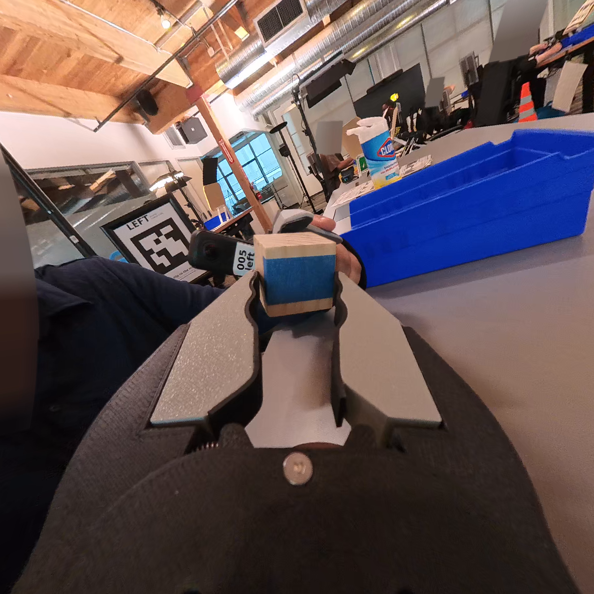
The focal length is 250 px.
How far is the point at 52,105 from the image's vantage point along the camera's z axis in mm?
3255

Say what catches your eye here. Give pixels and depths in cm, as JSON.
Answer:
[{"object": "cube", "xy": [297, 274], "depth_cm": 13.0}, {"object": "table", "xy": [482, 321], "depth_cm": 24.5}]

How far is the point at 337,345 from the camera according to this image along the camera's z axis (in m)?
0.086

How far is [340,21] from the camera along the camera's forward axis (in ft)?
13.641

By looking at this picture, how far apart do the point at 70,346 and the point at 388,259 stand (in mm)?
452

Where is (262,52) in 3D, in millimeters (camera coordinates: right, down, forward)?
(-509, -3610, 3674)

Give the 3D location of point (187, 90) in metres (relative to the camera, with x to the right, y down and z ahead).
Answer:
(-1.880, -3.540, 4.272)

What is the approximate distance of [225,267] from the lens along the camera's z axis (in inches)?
11.51

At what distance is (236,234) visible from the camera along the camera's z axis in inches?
108.79

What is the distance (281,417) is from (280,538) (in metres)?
0.234

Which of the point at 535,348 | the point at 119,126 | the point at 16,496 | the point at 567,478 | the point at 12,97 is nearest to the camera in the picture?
the point at 567,478

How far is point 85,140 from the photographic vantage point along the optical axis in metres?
3.602

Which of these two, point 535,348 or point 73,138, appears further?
point 73,138

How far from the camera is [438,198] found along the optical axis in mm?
292

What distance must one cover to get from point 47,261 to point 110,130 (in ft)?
7.570

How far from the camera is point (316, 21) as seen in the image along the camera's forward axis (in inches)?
137.47

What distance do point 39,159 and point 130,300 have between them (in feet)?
13.915

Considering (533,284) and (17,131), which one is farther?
(17,131)
